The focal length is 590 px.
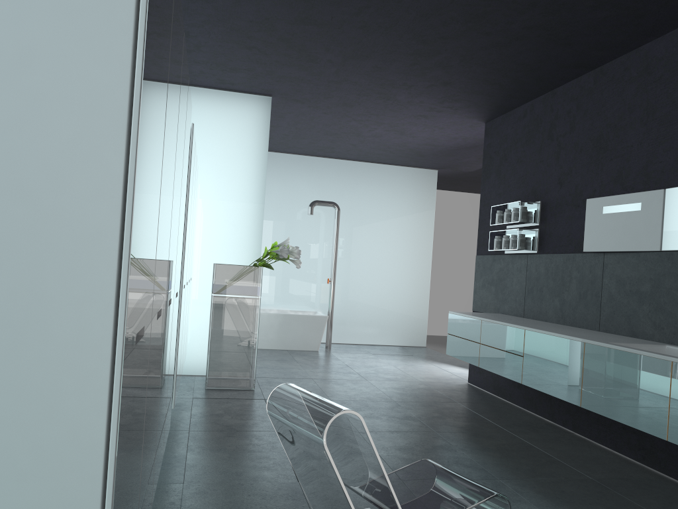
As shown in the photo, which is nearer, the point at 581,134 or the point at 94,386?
the point at 94,386

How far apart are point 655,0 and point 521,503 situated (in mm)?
3945

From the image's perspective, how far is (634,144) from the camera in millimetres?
5480

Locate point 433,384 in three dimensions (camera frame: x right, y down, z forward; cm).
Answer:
(132, 164, 823)

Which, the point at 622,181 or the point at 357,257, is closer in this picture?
the point at 622,181

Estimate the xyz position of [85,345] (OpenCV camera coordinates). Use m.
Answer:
(-0.58, 0.18, 1.34)

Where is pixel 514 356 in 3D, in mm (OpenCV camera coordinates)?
(1760, 900, 5901)

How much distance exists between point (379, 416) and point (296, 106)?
14.8ft

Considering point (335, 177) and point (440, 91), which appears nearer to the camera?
point (440, 91)

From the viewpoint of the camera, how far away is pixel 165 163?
2.15m

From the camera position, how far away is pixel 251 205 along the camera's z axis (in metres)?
7.84

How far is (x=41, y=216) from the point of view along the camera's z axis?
4.33ft

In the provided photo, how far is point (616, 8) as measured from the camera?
4.78 metres

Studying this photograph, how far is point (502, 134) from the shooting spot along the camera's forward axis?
8016 millimetres

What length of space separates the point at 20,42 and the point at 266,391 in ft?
20.0

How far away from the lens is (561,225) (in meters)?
6.53

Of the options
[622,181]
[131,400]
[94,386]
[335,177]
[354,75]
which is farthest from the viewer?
[335,177]

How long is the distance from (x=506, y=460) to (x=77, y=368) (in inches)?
172

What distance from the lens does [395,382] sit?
8181 mm

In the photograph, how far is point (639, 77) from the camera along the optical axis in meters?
5.47

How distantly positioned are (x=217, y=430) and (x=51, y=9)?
450 cm

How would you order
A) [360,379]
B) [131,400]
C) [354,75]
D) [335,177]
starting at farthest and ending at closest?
[335,177], [360,379], [354,75], [131,400]

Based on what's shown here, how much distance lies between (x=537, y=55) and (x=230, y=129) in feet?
12.9
